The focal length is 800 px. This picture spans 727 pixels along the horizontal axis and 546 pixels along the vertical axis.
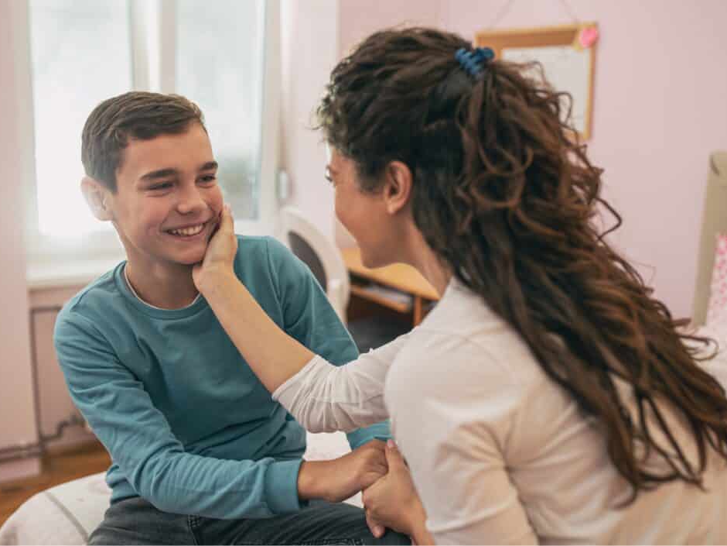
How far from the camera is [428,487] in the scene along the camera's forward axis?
878mm

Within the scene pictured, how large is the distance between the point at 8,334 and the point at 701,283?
232 centimetres

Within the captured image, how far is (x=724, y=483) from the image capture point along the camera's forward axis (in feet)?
3.12

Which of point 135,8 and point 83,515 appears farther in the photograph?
point 135,8

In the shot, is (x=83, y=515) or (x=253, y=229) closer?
(x=83, y=515)

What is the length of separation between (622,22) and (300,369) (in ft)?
7.08

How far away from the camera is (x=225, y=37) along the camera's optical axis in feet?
11.5

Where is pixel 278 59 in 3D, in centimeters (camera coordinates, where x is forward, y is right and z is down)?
(363, -38, -96)

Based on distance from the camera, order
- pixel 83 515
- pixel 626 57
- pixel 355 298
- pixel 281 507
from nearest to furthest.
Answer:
pixel 281 507, pixel 83 515, pixel 626 57, pixel 355 298

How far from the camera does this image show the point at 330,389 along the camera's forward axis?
1.14 metres

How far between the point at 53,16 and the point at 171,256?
218 cm

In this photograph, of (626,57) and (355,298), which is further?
(355,298)

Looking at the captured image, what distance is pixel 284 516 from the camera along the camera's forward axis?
1.31 m

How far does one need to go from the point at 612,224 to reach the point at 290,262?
5.81 feet

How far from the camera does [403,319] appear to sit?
133 inches

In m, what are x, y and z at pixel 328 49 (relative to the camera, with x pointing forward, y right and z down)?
(3.44, -0.15, -0.96)

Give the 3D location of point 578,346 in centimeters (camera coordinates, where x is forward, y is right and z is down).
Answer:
(87, 23, 8)

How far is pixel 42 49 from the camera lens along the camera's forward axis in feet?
10.1

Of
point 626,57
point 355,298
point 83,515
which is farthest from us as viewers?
point 355,298

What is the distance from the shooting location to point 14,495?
2.73m

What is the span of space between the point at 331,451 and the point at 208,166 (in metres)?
0.73

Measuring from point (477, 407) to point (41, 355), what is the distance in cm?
256

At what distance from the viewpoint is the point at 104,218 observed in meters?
1.42
